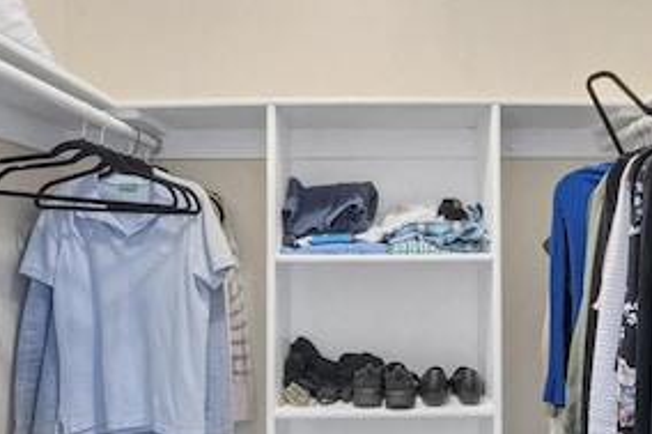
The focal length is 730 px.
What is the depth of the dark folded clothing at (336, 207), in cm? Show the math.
Edges: (281, 211), (377, 211)
Actual size ≈ 26.7 cm
Size in the image = 377 - 281 = 96 px
Depth = focal length × actual size / size in the image = 730 × 26.7 / 96 = 203.0 cm
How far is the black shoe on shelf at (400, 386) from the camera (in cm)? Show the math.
Edges: (400, 363), (400, 410)
Actual size ≈ 12.5 cm
Size in the image = 410 - 363 = 47 px
Depth = focal length × actual size / size in the image = 730 × 12.5 / 47 = 194.1 cm
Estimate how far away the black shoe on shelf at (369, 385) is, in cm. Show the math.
Edges: (367, 363), (367, 407)
Actual size ≈ 11.8 cm
Size in the image = 407 - 363 = 44 px
Depth = focal length × actual size / size in the image = 730 × 11.8 / 44 = 195.8 cm
